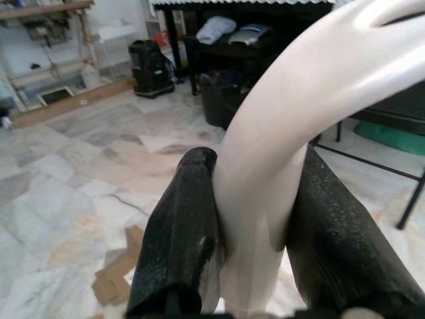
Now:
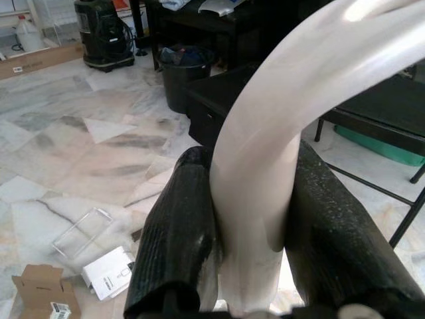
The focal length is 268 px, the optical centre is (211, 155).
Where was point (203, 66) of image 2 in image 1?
[235, 85]
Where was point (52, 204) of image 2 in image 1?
[122, 197]
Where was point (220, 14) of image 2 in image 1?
[247, 44]
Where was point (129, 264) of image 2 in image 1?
hidden
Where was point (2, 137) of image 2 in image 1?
[78, 152]
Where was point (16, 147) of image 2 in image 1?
[90, 159]
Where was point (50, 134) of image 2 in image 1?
[114, 148]
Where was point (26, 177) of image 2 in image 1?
[100, 179]
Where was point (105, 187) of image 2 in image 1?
[161, 184]
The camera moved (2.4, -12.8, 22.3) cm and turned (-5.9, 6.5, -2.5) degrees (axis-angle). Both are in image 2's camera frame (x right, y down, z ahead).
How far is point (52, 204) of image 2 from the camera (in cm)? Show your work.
Match in image 1: (122, 197)
Lens distortion: small
With the camera's turn undone = (122, 197) rotated by (5.9, -6.5, 2.5) degrees = (87, 166)
Parallax in y = 166 - 204 = -38 px
Pixels from centre = 166 - 155 = 11 px
Depth = (focal length * move down - pixels from centre * move ahead) / parallax = (268 * (-12.8) - 11 * 22.3) / (-38) = (-3430.4 - 245.3) / (-38) = -3675.7 / (-38) = 96.7 cm
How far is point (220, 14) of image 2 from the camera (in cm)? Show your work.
Match in image 1: (247, 44)
Lens distortion: small
With the camera's turn undone = (247, 44) rotated by (5.9, -6.5, 2.5) degrees = (223, 13)
Parallax in x = 223 - 220 = 3 px, too small to triangulate
Depth: about 119.9 cm
